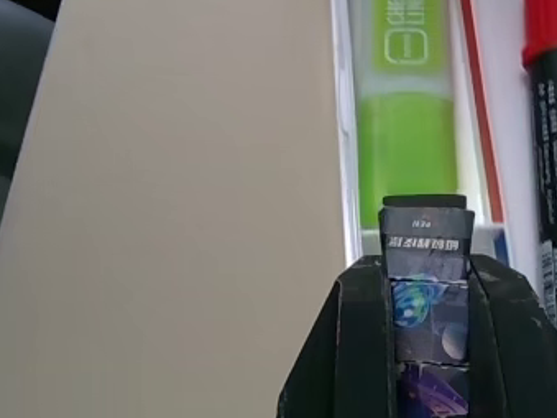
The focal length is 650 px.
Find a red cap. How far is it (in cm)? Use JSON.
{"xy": [554, 15], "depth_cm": 18.1}
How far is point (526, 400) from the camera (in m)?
0.084
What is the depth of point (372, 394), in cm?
8.7
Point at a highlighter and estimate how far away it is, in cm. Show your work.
Pixel: (405, 89)
Edges: (356, 59), (448, 55)
Size in the image = sqrt((448 - 356)^2 + (59 - 55)^2) = 92 px
Physical size: about 2.5 cm
Depth = focal length * physical size / size in the image = 650 * 2.5 / 92 = 17.7 cm
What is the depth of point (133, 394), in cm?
15.0
